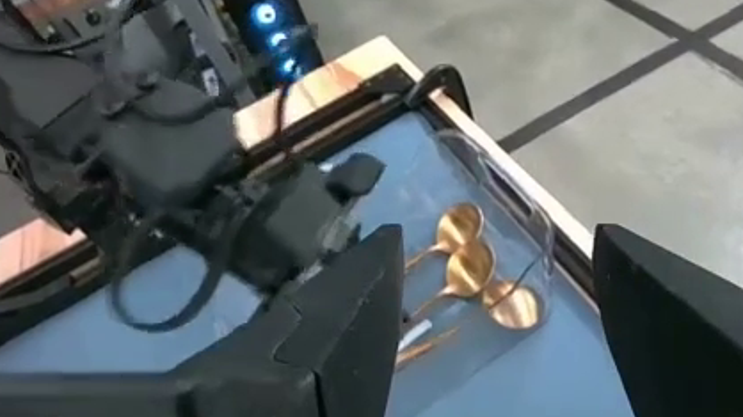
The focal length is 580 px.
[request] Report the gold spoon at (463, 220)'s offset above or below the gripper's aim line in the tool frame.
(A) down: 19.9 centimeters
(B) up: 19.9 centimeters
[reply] A
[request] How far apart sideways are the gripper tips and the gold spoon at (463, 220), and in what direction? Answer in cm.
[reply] Left: 0.6 centimeters
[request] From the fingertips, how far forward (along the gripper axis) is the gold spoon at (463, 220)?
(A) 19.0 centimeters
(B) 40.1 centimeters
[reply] B
